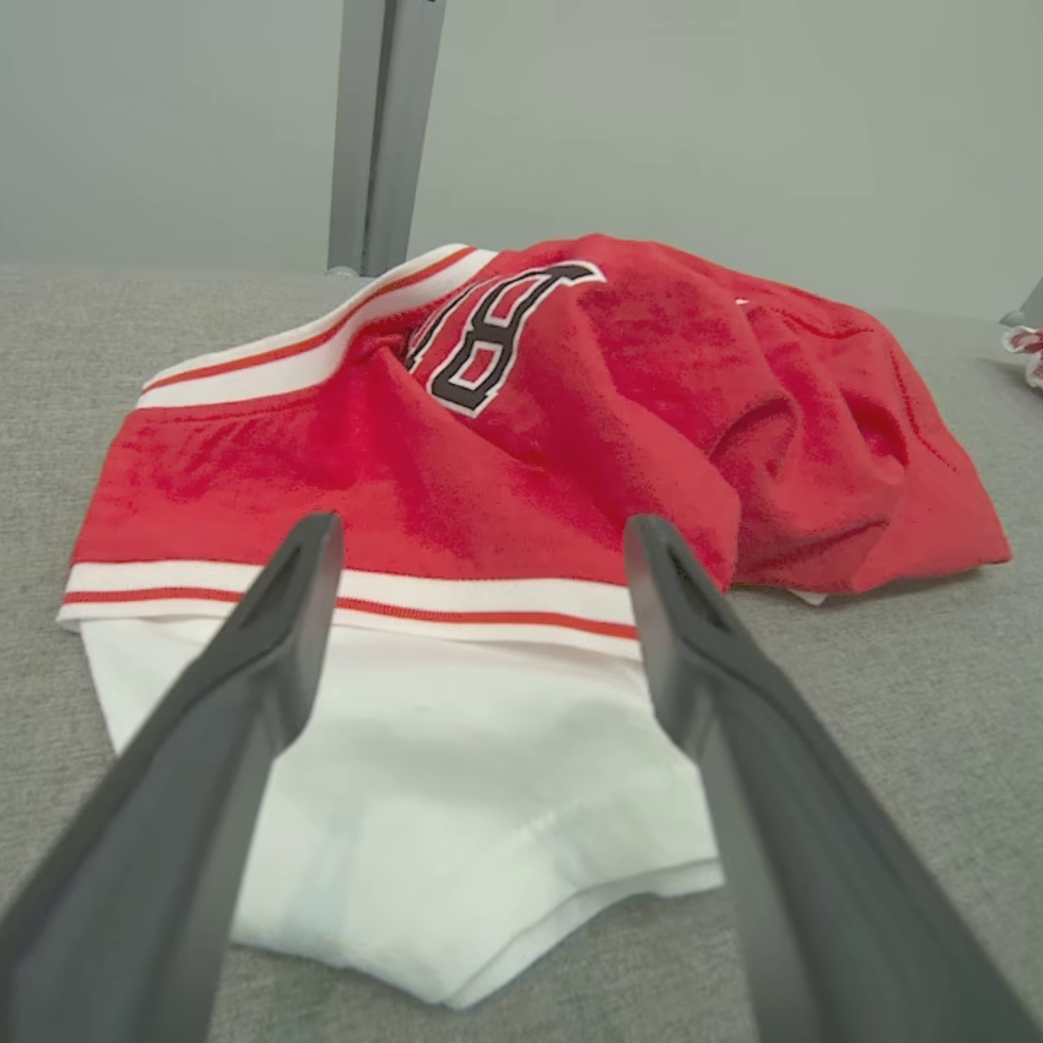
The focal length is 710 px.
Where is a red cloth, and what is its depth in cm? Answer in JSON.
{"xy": [549, 388], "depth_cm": 19.1}
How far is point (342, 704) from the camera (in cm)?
16.2
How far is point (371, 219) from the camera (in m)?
0.65
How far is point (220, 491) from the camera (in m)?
0.20
